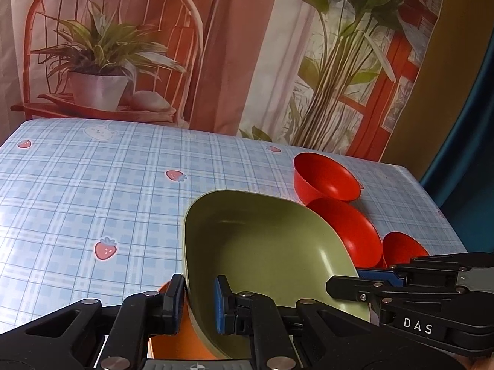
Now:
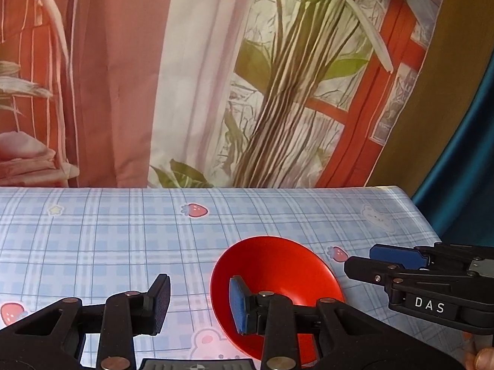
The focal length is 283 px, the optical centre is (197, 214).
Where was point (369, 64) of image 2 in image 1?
[379, 76]
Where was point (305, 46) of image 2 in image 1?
[339, 62]
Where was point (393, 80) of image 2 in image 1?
[396, 87]
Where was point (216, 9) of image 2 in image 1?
[290, 37]
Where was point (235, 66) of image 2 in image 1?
[298, 71]
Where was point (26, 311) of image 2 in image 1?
[185, 175]
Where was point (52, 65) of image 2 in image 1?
[190, 54]
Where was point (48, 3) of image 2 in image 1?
[195, 15]
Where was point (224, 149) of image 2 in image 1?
[287, 123]
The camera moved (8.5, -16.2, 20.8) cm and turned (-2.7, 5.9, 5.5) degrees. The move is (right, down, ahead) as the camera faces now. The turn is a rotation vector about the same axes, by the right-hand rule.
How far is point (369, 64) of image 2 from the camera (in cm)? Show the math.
In image 1: (379, 76)
Lens distortion: too large to triangulate
Estimated depth ≈ 31.9 cm
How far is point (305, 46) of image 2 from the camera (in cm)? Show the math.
In image 1: (339, 62)
Lens distortion: too large to triangulate
Estimated depth ≈ 30.1 cm
